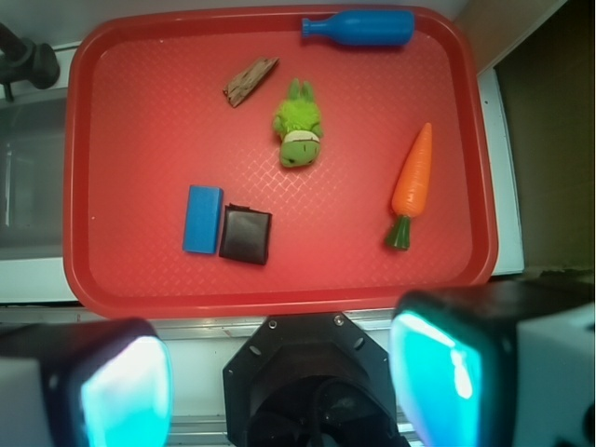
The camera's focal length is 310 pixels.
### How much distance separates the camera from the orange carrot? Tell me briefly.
Close to 283 mm.

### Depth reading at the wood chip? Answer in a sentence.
The wood chip sits about 294 mm away.

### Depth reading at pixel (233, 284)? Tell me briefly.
Maybe 290 mm.

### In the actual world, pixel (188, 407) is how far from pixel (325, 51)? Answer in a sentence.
That's roughly 381 mm.

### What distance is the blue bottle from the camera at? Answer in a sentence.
It's 288 mm away.

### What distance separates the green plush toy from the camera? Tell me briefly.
About 273 mm from the camera.

